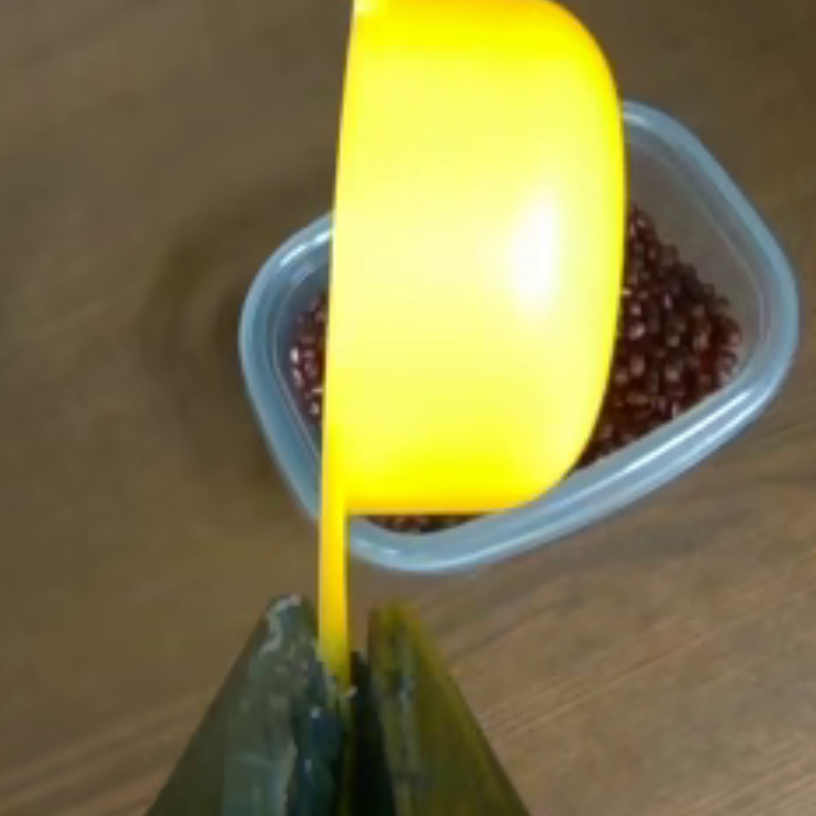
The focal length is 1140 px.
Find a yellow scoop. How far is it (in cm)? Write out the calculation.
Pixel: (478, 183)
Edges: (331, 322), (611, 337)
Apparent size = sqrt((611 - 331)**2 + (337 - 322)**2) = 280 px
Real size ~ 2.6 cm
Distance from the camera = focal length * real size / apparent size = 1140 * 2.6 / 280 = 10.6 cm
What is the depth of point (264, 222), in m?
0.46
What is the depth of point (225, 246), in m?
0.45
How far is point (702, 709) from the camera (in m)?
0.35
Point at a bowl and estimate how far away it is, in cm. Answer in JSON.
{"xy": [688, 194], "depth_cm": 36.3}
